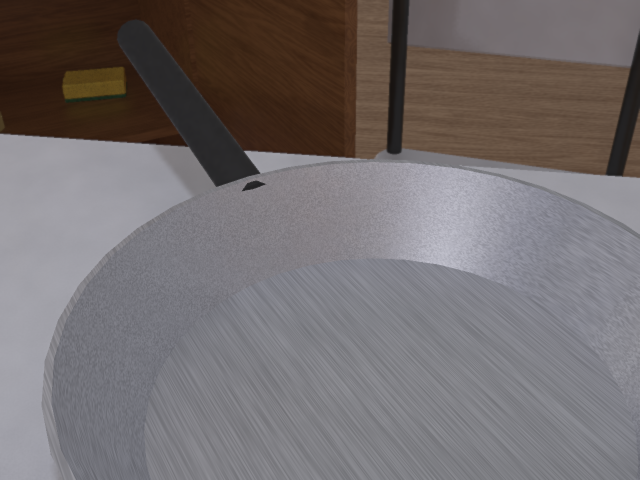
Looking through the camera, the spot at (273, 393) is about 29 cm away.
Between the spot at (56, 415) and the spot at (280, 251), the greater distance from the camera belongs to the spot at (280, 251).
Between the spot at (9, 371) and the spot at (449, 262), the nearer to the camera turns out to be the spot at (9, 371).
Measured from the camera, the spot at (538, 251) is 33 cm away.
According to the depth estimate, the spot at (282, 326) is 32 cm from the camera.
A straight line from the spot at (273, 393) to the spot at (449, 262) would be 12 cm long.
